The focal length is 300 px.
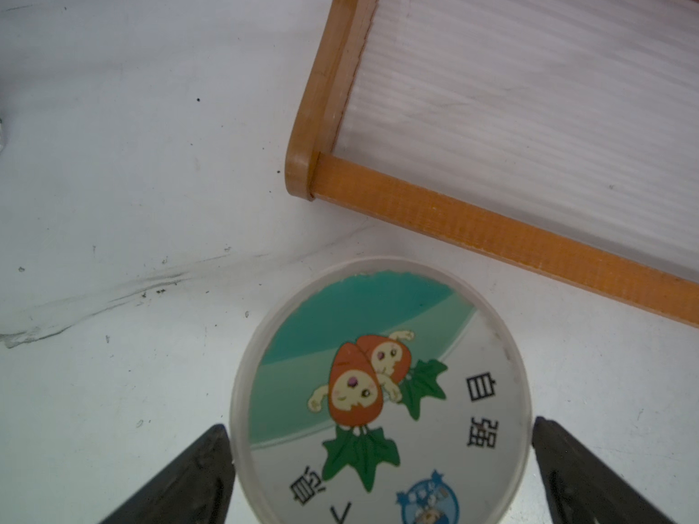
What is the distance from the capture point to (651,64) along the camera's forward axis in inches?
6.51

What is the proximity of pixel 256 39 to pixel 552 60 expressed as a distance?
0.169m

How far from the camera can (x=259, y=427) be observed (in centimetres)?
8.2

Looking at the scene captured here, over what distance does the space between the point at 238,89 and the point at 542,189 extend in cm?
17.7

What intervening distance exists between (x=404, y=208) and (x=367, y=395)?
0.088m

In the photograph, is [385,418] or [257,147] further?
[257,147]

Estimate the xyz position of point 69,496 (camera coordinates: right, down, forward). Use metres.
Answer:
(-0.141, 0.111, 0.169)

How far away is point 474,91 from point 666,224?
0.133m

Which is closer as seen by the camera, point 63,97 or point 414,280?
point 414,280

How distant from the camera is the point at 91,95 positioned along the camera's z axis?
176 mm

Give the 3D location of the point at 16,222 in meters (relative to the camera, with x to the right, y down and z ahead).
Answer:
(-0.171, -0.019, 0.175)

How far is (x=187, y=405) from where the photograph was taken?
16.9 centimetres

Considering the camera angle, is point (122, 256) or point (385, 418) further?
point (122, 256)

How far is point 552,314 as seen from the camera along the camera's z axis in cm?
16.4

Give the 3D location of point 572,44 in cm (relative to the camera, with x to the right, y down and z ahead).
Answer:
(13.1, -11.9, 16.7)

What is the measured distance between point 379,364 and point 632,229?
0.180m

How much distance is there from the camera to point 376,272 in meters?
0.087

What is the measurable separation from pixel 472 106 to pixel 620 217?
0.104m

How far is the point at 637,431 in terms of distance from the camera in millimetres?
160

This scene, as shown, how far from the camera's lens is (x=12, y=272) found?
0.570 ft

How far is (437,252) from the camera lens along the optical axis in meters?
0.166
